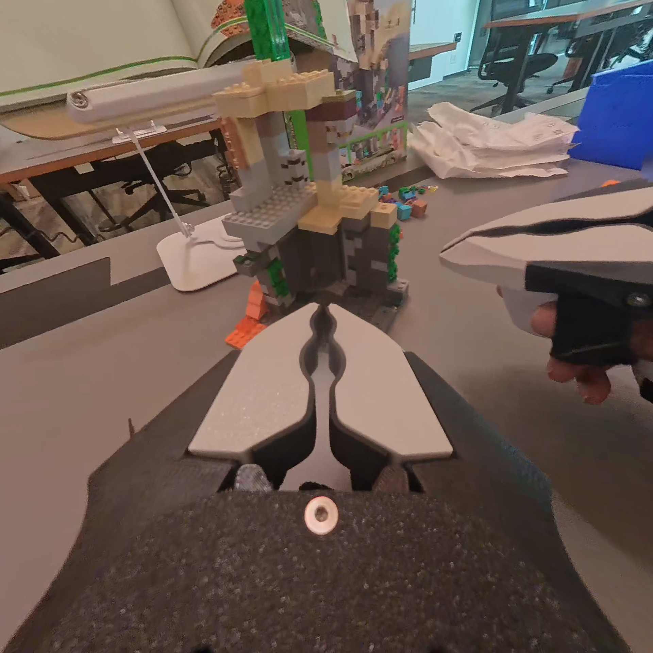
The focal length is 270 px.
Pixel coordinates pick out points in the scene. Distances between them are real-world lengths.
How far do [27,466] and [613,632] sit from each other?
306 millimetres

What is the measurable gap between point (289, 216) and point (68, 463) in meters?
0.239

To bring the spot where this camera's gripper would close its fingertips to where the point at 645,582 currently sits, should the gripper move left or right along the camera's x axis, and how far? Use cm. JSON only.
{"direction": "right", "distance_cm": 14.5}

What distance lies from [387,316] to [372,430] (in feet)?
0.609

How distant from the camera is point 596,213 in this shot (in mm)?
126

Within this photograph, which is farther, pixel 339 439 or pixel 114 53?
pixel 114 53

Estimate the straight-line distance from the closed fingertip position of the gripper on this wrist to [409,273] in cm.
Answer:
18.1

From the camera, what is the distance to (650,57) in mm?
3046

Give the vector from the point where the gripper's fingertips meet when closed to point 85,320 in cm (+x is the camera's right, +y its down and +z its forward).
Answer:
(-26.6, 0.3, 16.1)

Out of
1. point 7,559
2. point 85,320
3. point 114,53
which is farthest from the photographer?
point 85,320

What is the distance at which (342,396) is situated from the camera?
0.078 meters

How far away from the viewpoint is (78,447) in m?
0.203

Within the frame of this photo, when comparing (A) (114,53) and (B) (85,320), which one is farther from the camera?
(B) (85,320)

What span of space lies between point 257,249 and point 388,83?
425 mm

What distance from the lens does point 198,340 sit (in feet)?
0.863

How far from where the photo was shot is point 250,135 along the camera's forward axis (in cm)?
19.4

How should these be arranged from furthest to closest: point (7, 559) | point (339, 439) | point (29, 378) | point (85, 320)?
point (85, 320)
point (29, 378)
point (7, 559)
point (339, 439)

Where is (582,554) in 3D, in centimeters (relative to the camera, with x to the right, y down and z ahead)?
(12.4, 11.0, 13.2)

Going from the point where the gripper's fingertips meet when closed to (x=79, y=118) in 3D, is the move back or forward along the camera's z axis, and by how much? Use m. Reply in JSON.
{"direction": "forward", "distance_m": 0.088}

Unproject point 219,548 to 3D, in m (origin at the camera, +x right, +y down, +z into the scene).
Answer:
(-0.017, 0.036, 0.045)

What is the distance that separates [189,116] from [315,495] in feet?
5.960

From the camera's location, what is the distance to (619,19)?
2.148 meters

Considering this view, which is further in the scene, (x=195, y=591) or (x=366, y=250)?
(x=366, y=250)

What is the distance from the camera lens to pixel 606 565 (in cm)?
12.9

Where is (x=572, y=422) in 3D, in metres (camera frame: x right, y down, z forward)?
(0.155, 0.061, 0.173)

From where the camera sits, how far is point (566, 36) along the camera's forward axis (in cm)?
205.1

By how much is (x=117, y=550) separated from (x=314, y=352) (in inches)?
2.72
